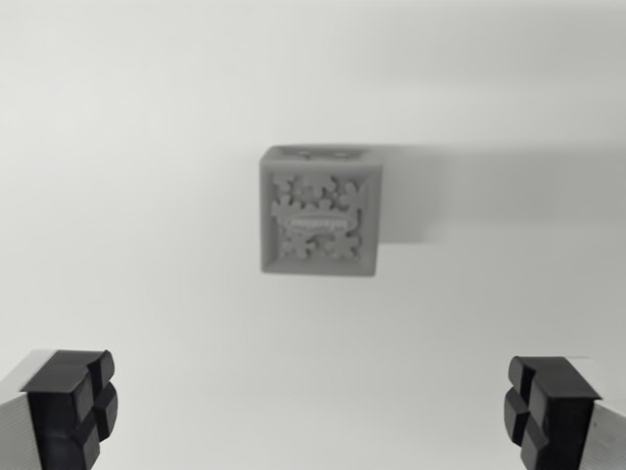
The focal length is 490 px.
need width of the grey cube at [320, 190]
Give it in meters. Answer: 0.054 meters
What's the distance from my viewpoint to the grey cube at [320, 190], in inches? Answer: 8.7 inches
